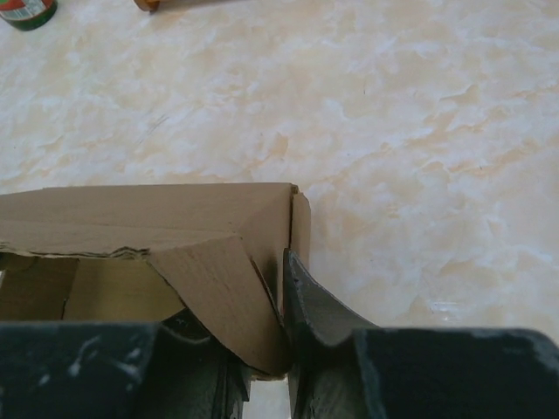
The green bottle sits 14.6 inches from the camera.
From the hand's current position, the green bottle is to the left.
